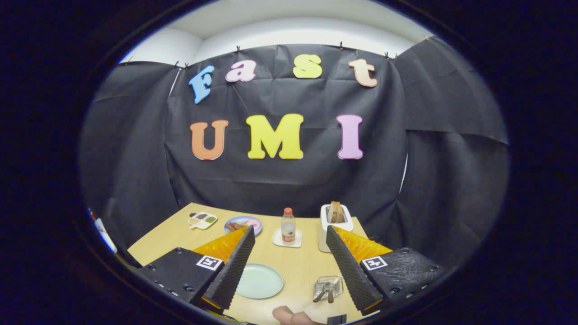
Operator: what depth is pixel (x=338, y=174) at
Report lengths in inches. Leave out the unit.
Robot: 34.8
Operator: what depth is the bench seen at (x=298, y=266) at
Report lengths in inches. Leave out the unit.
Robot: 17.1
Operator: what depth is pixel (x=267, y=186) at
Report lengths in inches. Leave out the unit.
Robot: 36.8
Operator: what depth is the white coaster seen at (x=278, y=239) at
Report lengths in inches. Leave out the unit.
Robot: 23.8
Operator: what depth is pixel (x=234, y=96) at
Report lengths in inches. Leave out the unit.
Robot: 32.3
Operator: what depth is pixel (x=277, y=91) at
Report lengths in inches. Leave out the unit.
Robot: 31.5
